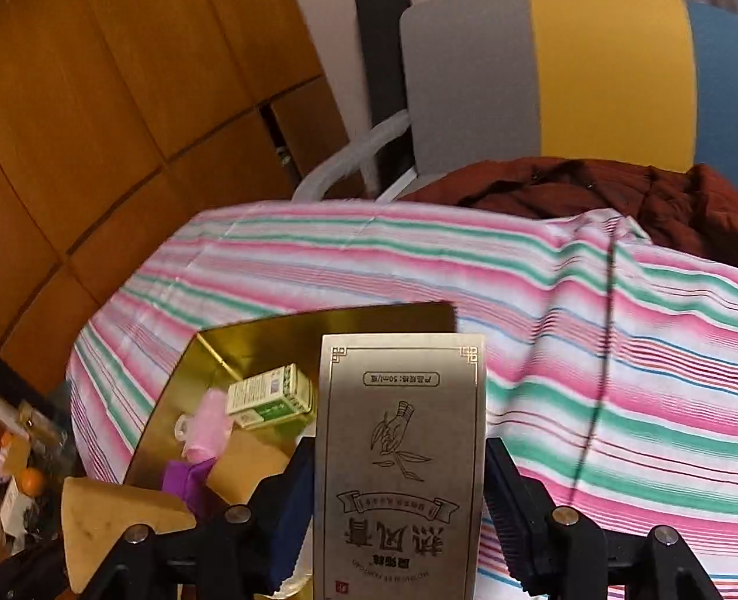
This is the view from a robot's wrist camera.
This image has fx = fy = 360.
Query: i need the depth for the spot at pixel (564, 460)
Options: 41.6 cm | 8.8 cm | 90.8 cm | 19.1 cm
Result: 19.1 cm
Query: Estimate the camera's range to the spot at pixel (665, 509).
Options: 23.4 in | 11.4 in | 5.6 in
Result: 5.6 in
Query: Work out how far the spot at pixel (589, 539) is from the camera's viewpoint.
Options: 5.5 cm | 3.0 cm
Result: 5.5 cm
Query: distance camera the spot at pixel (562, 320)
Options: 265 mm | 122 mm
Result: 265 mm
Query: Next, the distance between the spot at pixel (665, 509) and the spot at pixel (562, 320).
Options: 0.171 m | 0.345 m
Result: 0.171 m
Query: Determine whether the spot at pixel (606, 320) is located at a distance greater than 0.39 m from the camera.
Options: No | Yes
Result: No
